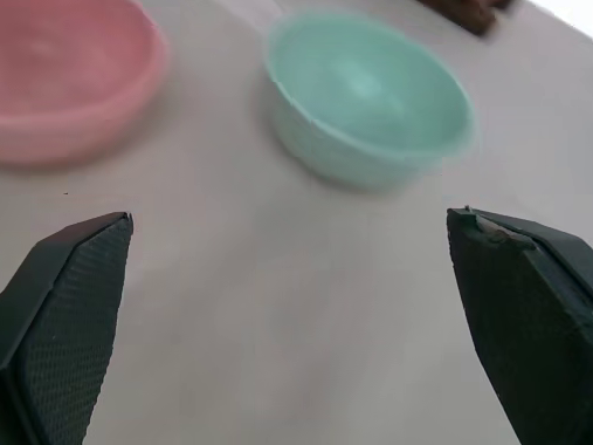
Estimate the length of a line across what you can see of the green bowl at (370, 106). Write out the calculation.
Actual span ~ 12.2 cm
Endpoints: (265, 71), (469, 139)
Span in the image = sqrt((469 - 265)**2 + (139 - 71)**2) = 215 px
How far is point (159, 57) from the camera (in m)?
0.248
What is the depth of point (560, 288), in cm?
6.5
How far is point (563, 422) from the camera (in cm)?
6.3
